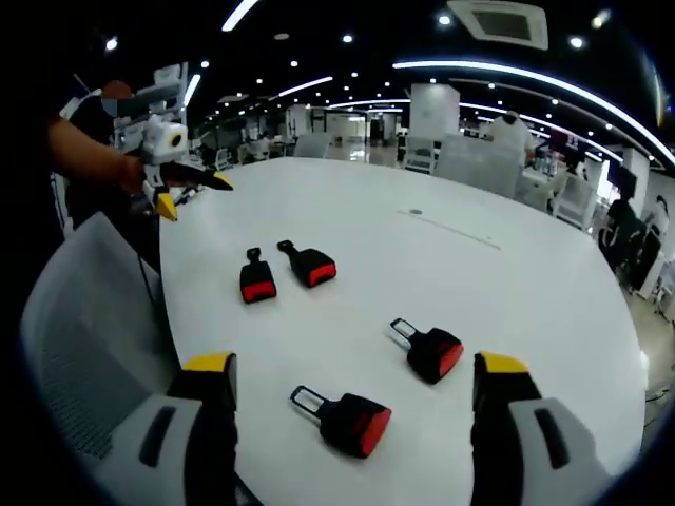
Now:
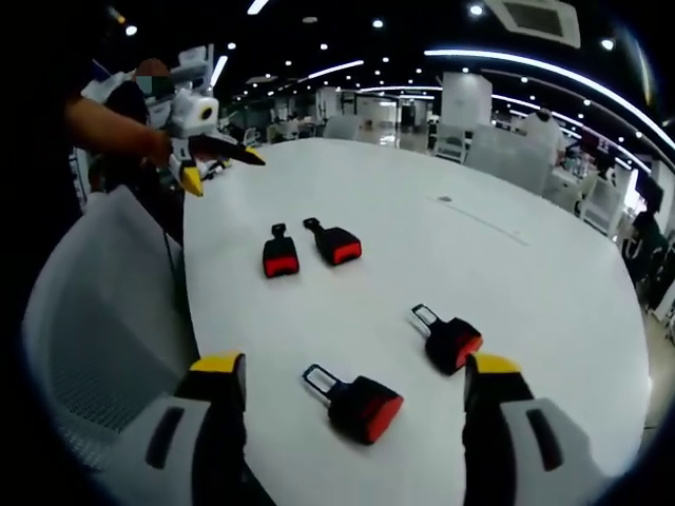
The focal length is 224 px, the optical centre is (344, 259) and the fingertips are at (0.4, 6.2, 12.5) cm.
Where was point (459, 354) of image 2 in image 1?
[441, 363]
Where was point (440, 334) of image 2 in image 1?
[420, 346]
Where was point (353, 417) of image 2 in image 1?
[344, 433]
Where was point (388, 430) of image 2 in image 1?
[380, 442]
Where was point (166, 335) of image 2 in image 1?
[150, 363]
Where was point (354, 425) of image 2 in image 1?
[347, 440]
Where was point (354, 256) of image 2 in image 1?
[329, 277]
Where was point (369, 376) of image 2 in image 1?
[355, 393]
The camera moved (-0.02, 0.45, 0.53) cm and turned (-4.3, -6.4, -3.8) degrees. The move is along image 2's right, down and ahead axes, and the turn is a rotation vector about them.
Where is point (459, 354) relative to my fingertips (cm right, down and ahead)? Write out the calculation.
Match in image 1: (441, 363)
Lens distortion: too large to triangulate
Depth by eye ≈ 17.4 cm
Right of the camera ≈ 10.6 cm
Down from the camera ≈ 8.9 cm
Offset = (right, down, depth) - fingertips = (10.6, 8.9, 17.4) - (0.4, 6.2, 12.5) = (10.2, 2.7, 4.9) cm
Would closing now pinch that exact spot? no
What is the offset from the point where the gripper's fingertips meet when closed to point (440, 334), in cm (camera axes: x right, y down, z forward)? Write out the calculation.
Match in image 1: (420, 346)
Lens distortion: too large to triangulate
Depth by eye ≈ 19.7 cm
Right of the camera ≈ 9.4 cm
Down from the camera ≈ 7.4 cm
Offset = (right, down, depth) - fingertips = (9.4, 7.4, 19.7) - (0.4, 6.2, 12.5) = (9.0, 1.2, 7.2) cm
Would closing now pinch that exact spot? no
